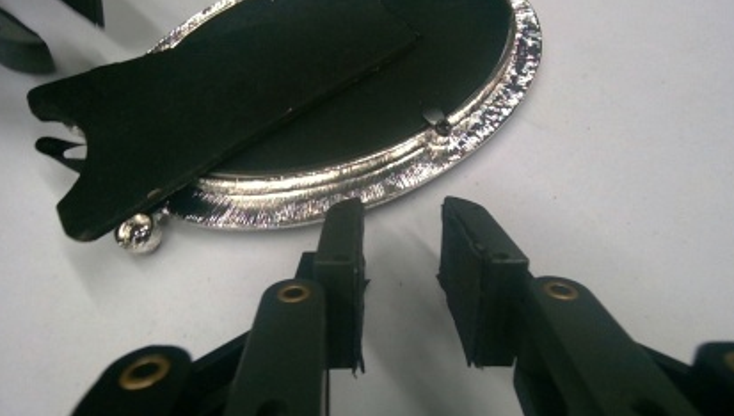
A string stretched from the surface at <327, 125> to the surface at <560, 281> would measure 0.08 metres.
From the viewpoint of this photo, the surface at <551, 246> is 0.11 metres away.
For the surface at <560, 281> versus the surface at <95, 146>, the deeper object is the surface at <95, 146>.
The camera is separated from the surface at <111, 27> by 0.17 metres.
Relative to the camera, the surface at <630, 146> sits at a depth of 0.13 metres.
